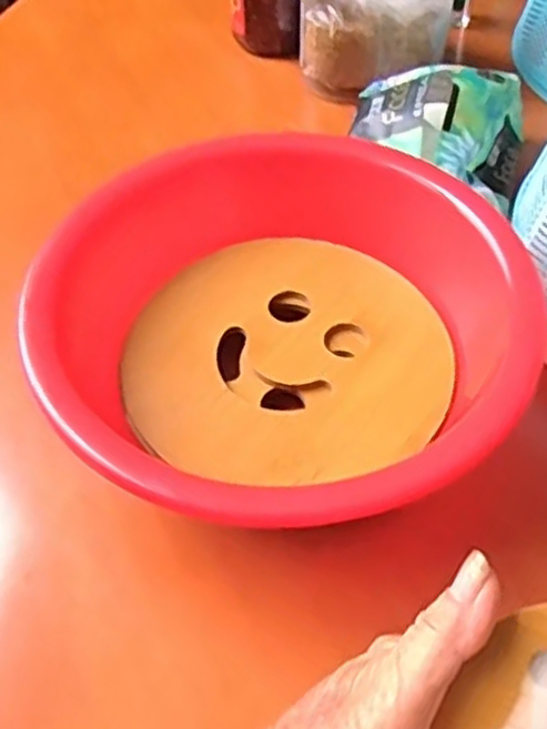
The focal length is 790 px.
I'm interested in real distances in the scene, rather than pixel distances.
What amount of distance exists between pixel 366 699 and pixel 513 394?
0.440 feet

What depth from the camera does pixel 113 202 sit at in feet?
1.301

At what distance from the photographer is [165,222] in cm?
41.4

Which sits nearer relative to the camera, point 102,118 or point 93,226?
point 93,226

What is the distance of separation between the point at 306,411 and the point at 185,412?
0.190 feet

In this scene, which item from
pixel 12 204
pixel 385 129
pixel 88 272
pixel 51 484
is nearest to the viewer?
pixel 88 272

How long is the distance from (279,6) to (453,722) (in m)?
0.511

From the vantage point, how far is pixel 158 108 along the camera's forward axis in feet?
2.054

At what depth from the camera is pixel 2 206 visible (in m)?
0.550

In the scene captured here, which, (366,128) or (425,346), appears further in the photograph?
(366,128)

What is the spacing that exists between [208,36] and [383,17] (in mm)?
198

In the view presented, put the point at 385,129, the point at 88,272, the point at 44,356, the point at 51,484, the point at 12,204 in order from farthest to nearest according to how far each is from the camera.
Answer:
the point at 51,484
the point at 12,204
the point at 385,129
the point at 88,272
the point at 44,356

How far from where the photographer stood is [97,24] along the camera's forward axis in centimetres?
65.0

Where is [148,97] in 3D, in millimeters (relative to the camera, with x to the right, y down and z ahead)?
(-101, -214, 628)

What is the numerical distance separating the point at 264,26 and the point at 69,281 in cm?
32.8

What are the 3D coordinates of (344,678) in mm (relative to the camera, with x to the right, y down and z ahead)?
(23, 103, 266)

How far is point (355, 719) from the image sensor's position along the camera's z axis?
0.250m

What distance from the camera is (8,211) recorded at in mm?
552

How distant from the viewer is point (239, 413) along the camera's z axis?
1.254 feet

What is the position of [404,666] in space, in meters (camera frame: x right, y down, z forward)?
(0.042, 0.096, 0.257)

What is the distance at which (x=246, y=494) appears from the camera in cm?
31.1

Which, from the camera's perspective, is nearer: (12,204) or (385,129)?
(385,129)

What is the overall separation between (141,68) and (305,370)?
36.4cm
